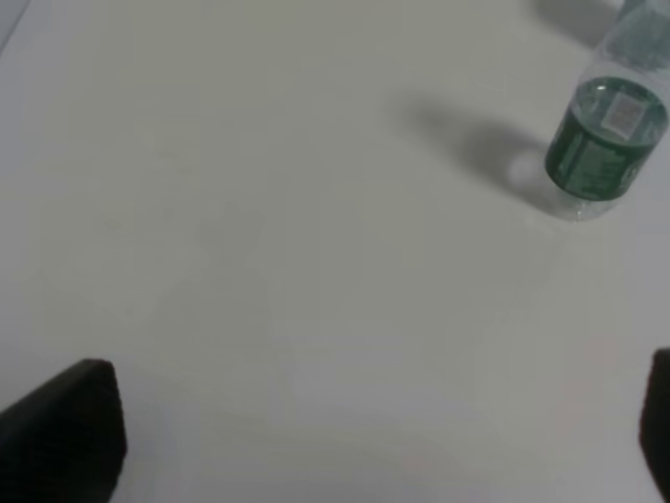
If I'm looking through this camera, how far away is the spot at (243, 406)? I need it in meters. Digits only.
0.307

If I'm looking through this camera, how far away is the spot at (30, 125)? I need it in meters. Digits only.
0.415

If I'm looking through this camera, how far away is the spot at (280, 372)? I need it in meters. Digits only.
0.319

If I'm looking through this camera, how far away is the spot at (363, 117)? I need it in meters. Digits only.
0.448

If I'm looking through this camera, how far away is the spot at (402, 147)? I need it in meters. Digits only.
0.432

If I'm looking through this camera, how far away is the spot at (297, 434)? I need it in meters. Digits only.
0.300

